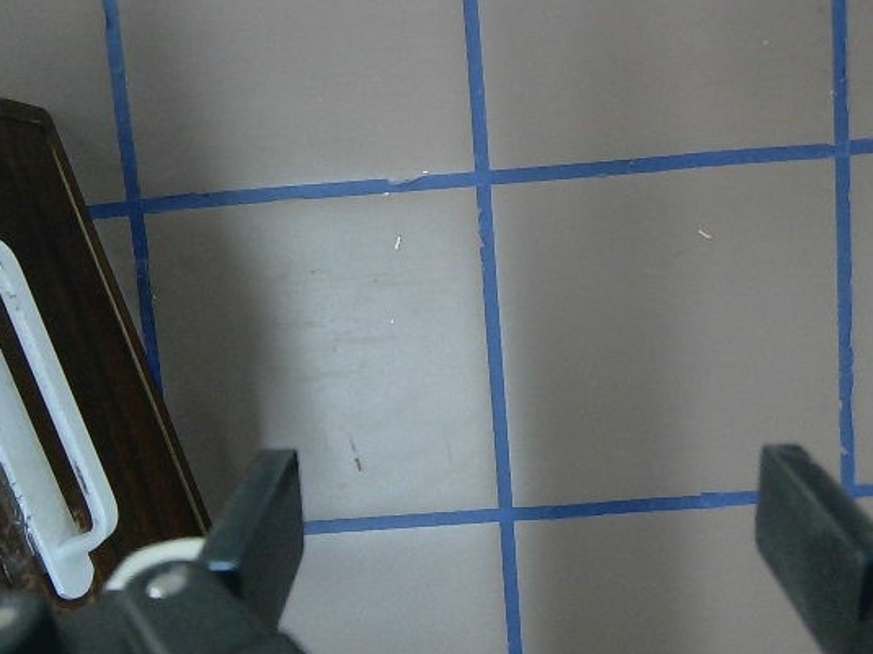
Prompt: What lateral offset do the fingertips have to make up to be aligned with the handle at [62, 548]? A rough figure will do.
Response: About 21 cm to the left, I think.

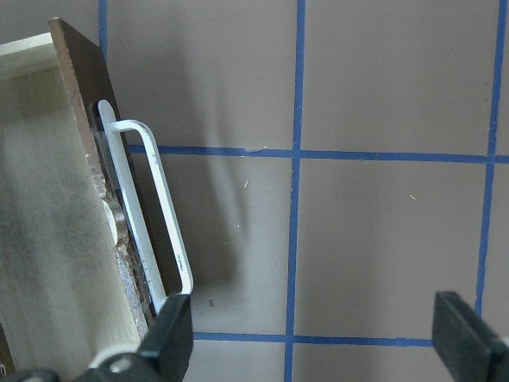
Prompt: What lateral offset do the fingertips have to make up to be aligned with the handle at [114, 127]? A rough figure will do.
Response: About 16 cm to the left, I think.

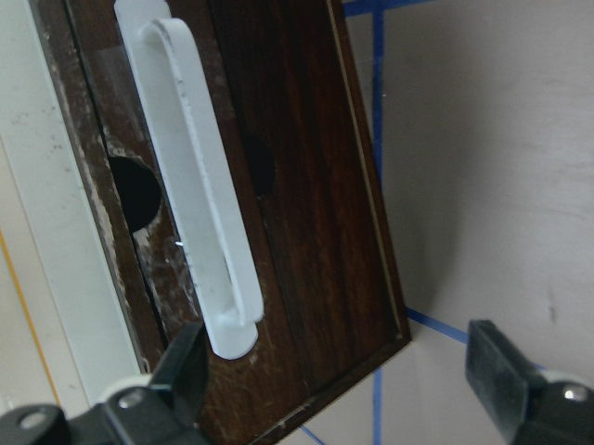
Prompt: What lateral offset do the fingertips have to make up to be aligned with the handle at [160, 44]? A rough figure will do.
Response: About 9 cm to the left, I think.

